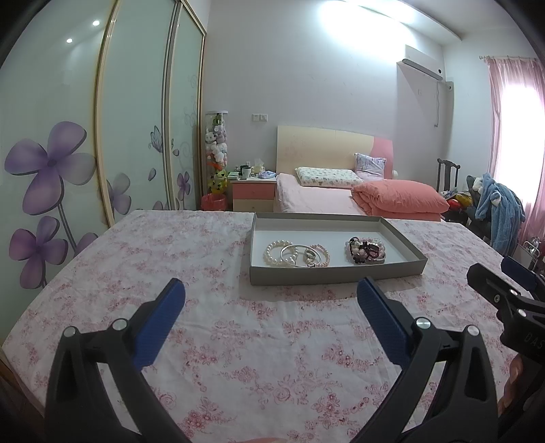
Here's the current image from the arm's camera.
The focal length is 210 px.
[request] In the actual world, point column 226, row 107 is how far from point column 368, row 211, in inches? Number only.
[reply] 72.1
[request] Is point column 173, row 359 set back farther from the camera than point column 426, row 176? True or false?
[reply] False.
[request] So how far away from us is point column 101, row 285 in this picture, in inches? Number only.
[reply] 9.9
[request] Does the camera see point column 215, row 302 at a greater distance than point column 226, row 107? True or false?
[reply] False.
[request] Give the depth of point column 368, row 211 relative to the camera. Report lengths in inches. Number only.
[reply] 55.6
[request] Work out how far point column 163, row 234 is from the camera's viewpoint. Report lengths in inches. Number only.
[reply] 16.8
